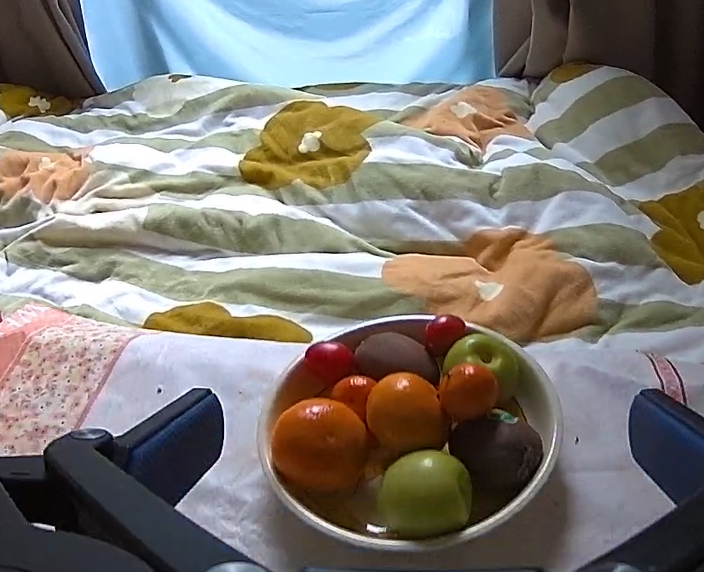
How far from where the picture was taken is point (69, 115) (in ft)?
4.813

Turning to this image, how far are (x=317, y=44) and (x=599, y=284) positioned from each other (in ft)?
3.601

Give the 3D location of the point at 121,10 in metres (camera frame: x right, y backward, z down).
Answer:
(-0.679, -1.619, -0.770)

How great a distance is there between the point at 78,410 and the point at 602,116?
3.288 ft

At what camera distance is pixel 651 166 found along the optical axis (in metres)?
1.000

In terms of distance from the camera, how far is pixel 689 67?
125.9cm

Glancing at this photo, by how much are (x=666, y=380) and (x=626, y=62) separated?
100.7cm

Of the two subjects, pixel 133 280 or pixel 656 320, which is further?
pixel 133 280

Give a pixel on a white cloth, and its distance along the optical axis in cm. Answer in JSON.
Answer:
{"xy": [608, 497], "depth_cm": 37.8}

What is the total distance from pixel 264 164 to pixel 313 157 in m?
0.093

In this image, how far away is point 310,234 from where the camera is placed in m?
0.966

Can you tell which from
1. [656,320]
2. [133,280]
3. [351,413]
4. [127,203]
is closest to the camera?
[351,413]

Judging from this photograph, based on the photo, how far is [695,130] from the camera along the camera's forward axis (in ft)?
3.278

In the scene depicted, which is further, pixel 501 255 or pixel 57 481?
pixel 501 255

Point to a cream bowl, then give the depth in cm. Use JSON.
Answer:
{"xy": [545, 395], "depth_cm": 41.5}

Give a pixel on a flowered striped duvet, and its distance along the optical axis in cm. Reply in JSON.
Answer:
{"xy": [327, 224], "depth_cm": 98.1}

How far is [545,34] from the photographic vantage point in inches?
47.38

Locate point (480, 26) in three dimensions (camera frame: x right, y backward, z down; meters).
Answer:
(0.316, -1.491, -0.654)

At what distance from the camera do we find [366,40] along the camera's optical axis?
1.561 m

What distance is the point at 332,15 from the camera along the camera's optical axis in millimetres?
1543
